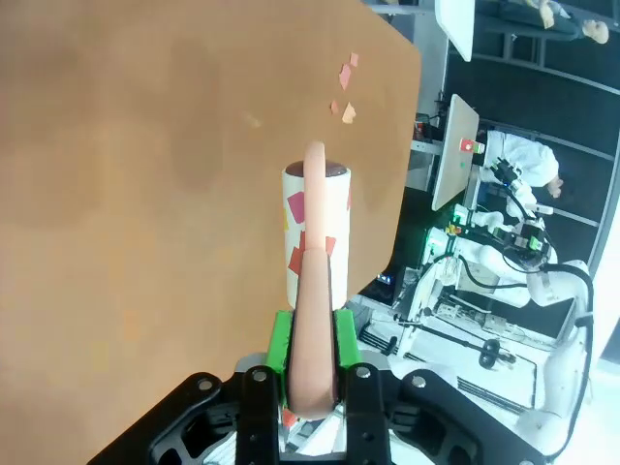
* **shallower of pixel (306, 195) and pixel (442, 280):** pixel (306, 195)
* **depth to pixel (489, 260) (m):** 1.69
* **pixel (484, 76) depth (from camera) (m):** 3.81
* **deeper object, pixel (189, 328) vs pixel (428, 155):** pixel (428, 155)
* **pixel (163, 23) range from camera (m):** 0.24
